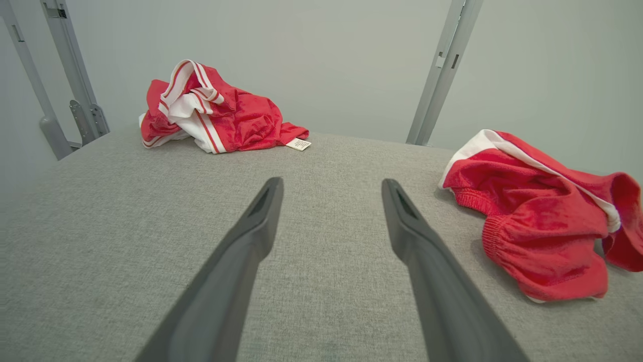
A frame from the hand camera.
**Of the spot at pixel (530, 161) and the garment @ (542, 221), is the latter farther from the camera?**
nope

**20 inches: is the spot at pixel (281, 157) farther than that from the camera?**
nope

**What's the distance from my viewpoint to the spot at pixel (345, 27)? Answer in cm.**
60.5 centimetres

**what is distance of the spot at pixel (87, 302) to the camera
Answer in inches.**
6.4 inches

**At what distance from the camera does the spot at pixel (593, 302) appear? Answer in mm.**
205 millimetres

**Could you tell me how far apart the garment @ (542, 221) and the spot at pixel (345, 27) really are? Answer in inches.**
22.9 inches

